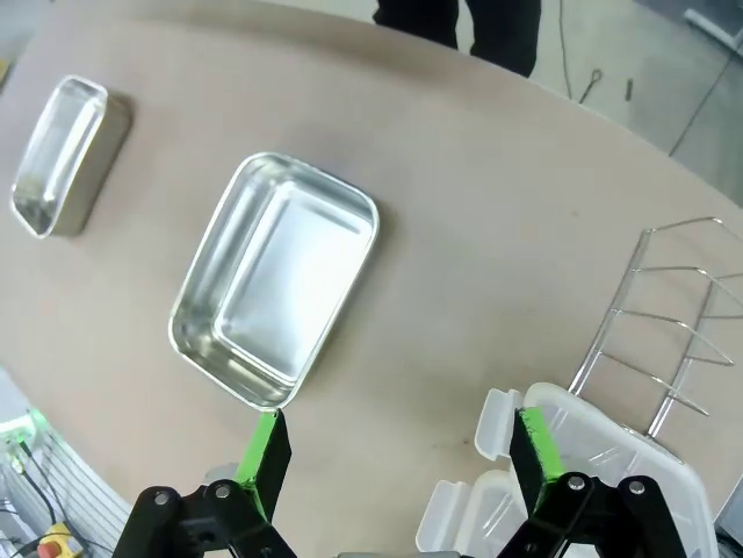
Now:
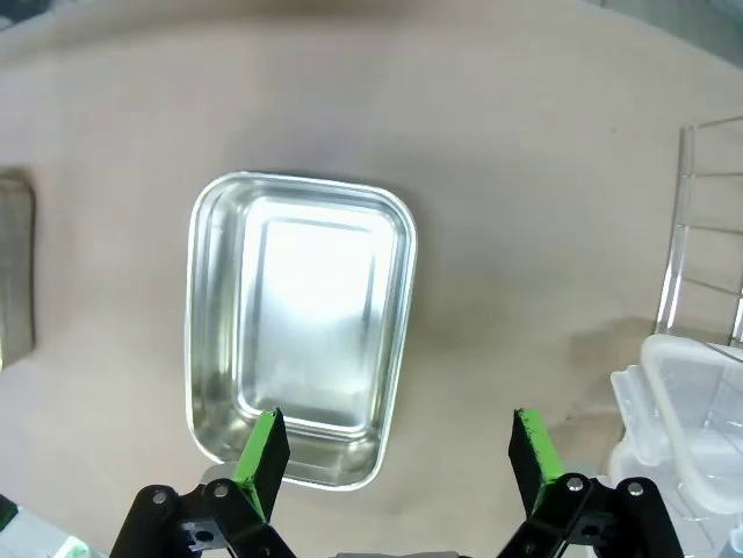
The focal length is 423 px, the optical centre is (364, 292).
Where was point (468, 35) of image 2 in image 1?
[482, 110]
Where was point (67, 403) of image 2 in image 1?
[85, 288]
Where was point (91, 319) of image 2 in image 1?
[135, 228]
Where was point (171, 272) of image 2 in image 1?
[208, 214]
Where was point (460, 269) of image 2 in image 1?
[411, 281]
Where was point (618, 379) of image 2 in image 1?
[492, 399]
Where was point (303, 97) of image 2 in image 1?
[348, 120]
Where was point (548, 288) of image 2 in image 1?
[476, 321]
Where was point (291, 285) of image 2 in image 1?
[288, 252]
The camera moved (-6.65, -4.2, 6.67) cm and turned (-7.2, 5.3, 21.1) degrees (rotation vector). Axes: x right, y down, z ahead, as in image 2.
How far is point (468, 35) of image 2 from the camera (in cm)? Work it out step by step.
Same point in image 1: (482, 110)
Lens distortion: too large to triangulate
Depth by eye ≈ 23.6 cm
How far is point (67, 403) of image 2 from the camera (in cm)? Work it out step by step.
Same point in image 1: (85, 288)
Lens distortion: too large to triangulate
Depth by eye ≈ 36.3 cm
